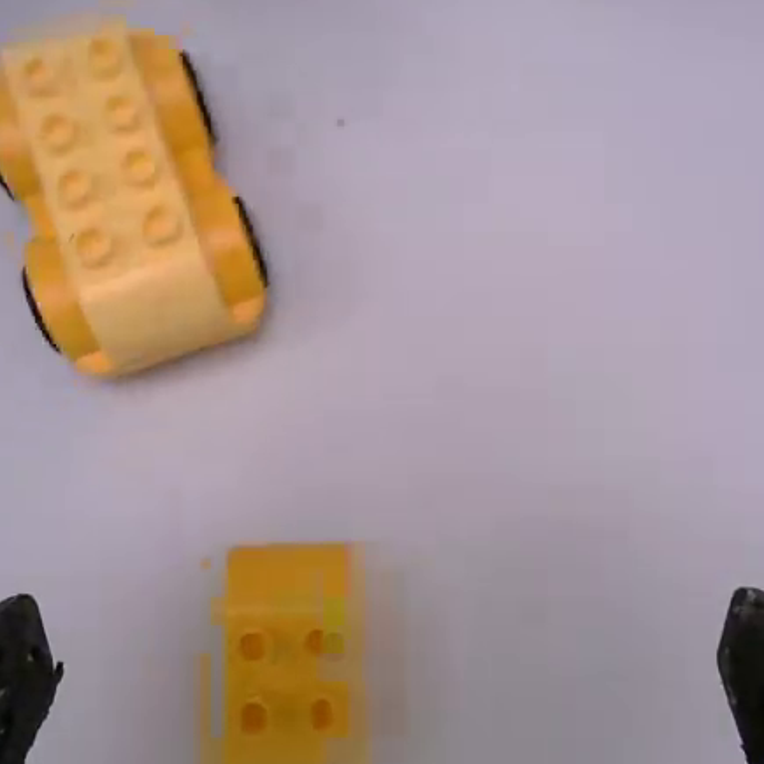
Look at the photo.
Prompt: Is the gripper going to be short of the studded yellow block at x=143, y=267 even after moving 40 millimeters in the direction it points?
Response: yes

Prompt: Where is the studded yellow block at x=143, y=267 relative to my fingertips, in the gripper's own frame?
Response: Move the gripper 5.8 centimeters to the left, 2.5 centimeters up and 8.9 centimeters forward.

